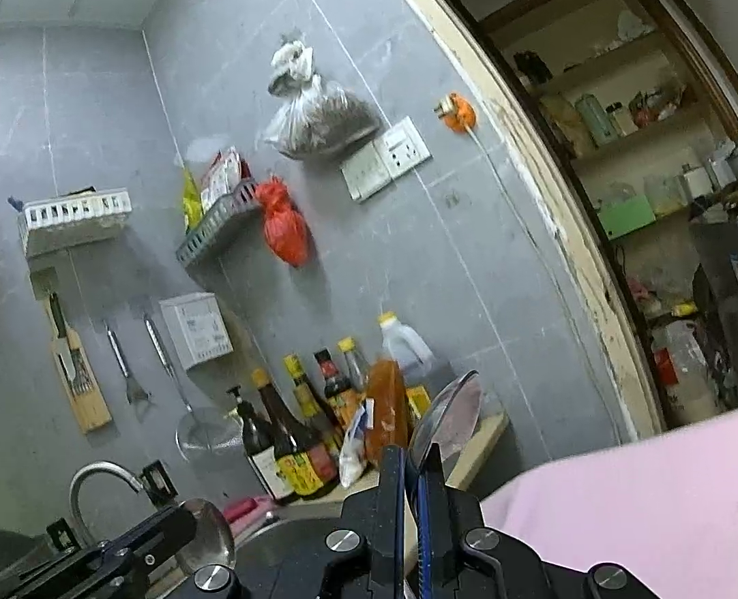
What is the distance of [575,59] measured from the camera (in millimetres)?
1598

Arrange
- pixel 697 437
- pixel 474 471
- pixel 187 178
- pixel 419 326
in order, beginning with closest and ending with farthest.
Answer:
pixel 697 437 < pixel 474 471 < pixel 419 326 < pixel 187 178

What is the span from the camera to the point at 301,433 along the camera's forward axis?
0.762 m

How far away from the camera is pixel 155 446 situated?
2.431ft

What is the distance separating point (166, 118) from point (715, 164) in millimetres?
2024

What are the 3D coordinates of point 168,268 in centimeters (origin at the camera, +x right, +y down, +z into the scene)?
(-48.8, -8.5, 94.1)

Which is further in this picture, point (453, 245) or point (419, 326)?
point (419, 326)

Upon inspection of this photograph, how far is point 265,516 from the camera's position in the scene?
748 millimetres

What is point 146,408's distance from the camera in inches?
30.15

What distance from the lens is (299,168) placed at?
853mm

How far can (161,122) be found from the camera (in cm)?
108.8

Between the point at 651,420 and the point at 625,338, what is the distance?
15.8cm

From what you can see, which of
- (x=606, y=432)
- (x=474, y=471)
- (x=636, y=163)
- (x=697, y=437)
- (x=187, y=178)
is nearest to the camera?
(x=697, y=437)

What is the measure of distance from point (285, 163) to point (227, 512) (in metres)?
0.756

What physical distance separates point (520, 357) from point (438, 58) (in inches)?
21.43

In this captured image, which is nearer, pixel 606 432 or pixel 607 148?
pixel 606 432

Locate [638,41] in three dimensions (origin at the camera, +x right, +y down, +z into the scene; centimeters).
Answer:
(115.2, -122.0, 132.8)

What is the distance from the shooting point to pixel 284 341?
97.9cm

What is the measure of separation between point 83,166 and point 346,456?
939 millimetres

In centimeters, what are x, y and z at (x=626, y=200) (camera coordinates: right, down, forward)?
(104.6, -44.5, 146.7)

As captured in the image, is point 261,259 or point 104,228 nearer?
point 104,228

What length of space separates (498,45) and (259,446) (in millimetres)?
2049

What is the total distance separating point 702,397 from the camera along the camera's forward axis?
115.8 centimetres
